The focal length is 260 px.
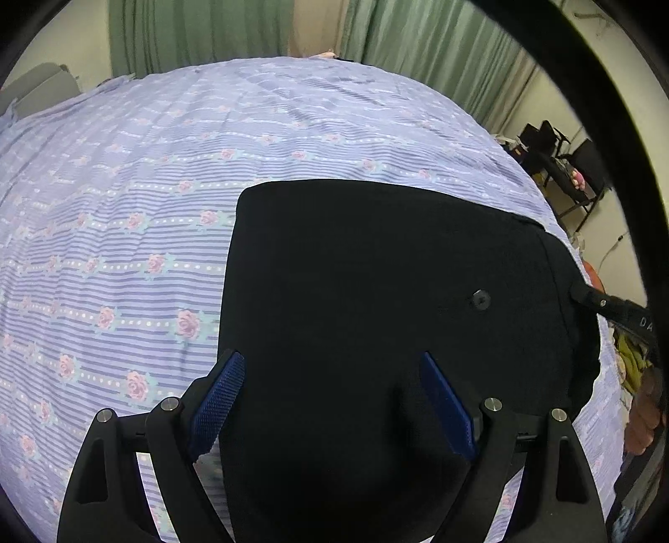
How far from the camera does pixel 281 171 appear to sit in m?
0.205

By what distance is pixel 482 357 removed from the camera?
13.8 centimetres

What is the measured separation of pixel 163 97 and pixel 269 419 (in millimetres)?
524

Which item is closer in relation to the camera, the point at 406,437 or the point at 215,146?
the point at 406,437

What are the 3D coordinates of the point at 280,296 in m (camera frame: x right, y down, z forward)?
(-0.026, 0.007, 0.138)

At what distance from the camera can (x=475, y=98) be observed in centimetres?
119.7

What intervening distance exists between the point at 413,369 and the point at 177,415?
0.113m

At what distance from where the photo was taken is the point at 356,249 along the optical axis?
0.161 m

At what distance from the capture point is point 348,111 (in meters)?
0.317

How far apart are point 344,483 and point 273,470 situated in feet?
0.110

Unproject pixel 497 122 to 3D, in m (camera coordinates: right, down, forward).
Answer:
(1.213, -1.168, 1.309)

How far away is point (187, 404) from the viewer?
0.069 m

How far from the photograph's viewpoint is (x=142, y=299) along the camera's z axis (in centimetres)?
12.8

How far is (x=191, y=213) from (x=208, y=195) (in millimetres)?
21

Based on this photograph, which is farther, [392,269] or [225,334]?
[392,269]

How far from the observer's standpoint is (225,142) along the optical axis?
0.728 ft

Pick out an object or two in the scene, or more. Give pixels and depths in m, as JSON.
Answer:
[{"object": "bed", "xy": [125, 188], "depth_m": 0.169}, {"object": "black pants", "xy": [376, 292], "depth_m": 0.149}]

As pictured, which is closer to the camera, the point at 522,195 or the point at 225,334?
the point at 225,334
